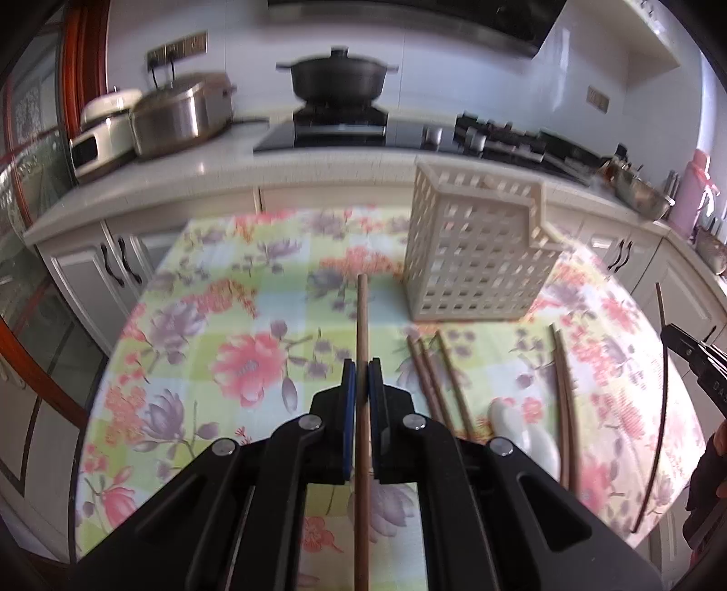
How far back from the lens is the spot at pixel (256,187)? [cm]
42.2 centimeters.
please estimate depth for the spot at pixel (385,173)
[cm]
41.7 centimeters.
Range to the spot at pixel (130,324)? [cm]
26.4 centimeters.
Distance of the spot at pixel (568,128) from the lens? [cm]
84.0 centimeters.
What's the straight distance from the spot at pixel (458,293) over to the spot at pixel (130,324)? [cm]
38.8 centimeters.
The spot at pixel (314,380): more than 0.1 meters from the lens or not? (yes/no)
Yes.
